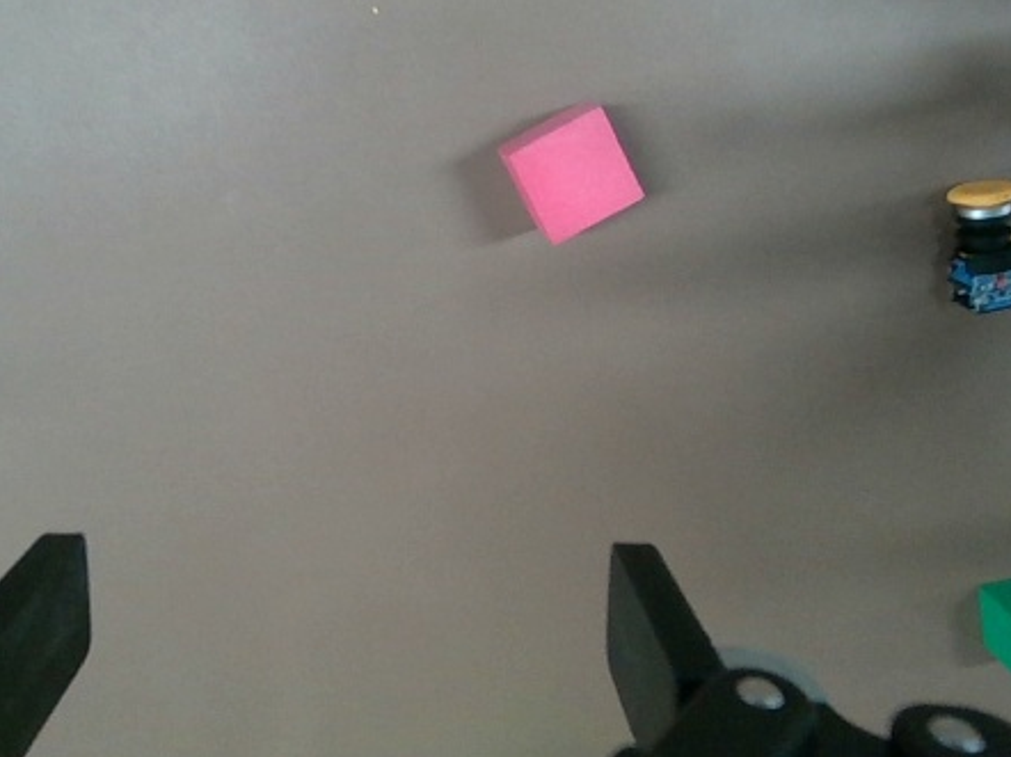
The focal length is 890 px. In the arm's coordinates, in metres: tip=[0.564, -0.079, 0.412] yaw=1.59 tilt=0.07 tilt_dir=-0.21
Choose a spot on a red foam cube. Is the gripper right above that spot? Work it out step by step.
Red foam cube: at (568, 165)
Where the gripper would land: (399, 254)
Gap right in the picture ≈ 0.099 m
Gap up in the picture ≈ 0.058 m
Picture right, in the arm's axes = (cos(yaw), sin(yaw)) = (cos(1.59), sin(1.59)) = (-0.019, 1.000)
Picture up, in the arm's axes = (-sin(yaw), cos(yaw)) = (-1.000, -0.019)
Move = gap right · picture right + gap up · picture up = 0.099 · (-0.019, 1.000) + 0.058 · (-1.000, -0.019) = (-0.060, 0.098) m
Goal = tip + move = (0.564, -0.079) + (-0.060, 0.098) = (0.504, 0.019) m
Distance to move = √((-0.060)² + 0.098²) = 0.115 m
Lined up (within 0.02 m)? 0.115 ≥ 0.02, so no
